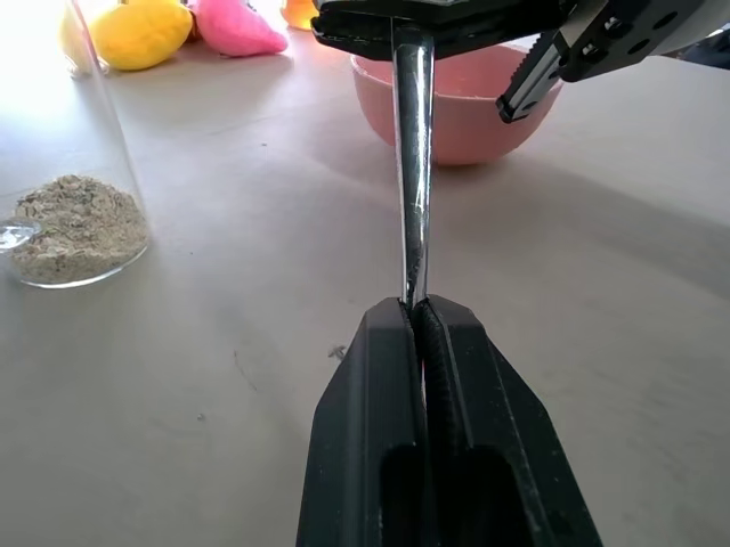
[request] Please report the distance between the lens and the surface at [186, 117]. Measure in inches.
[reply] Looks like 12.6 inches.
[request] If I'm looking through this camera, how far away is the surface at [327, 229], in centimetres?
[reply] About 22.2 centimetres from the camera.
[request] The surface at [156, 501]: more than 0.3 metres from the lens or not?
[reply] no
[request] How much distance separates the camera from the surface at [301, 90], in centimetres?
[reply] 37.2 centimetres from the camera.
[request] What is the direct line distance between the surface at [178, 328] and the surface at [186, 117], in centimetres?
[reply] My estimate is 20.9 centimetres.
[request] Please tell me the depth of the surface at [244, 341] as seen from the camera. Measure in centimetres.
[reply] It's about 16.3 centimetres away.
